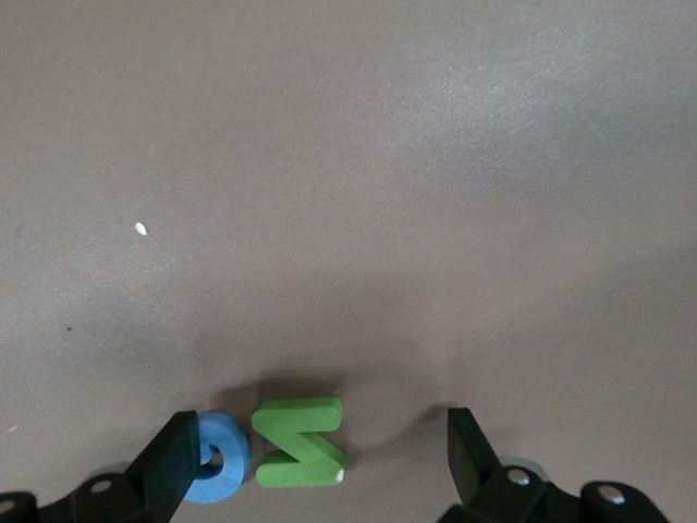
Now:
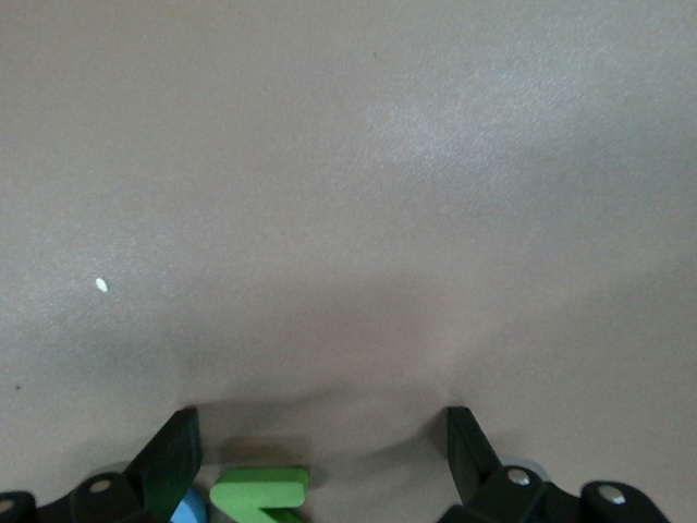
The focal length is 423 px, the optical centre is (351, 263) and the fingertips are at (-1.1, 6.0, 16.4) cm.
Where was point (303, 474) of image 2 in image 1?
[337, 402]
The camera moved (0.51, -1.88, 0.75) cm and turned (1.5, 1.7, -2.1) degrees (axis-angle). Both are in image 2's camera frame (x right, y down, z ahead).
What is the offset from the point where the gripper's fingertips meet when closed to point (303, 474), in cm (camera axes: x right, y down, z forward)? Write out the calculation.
Match in image 1: (337, 402)
Lens distortion: small
Corrected for the turn = (337, 402) rotated by (-1.5, -1.7, 2.1) degrees = (319, 414)
Shift in y = 414 - 474 = -60 px
Pixels from centre = 414 - 263 = 151 px
Depth = (focal length * move down - pixels from centre * move ahead) / shift = (423 * (-1.88) - 151 * 0.75) / (-60) = (-795.24 - 113.25) / (-60) = -908.49 / (-60) = 15.1 cm
Right of the camera = (x - centre x) * depth / focal length = (303 - 351) * 15.1 / 423 = -1.7 cm
Down from the camera = (y - centre y) * depth / focal length = (474 - 263) * 15.1 / 423 = 7.5 cm
Offset = (right, down, depth) - fingertips = (-1.7, 7.5, 15.1) - (-1.1, 6.0, 16.4) = (-0.6, 1.5, -1.3) cm
Is that point where the fingertips would close? maybe
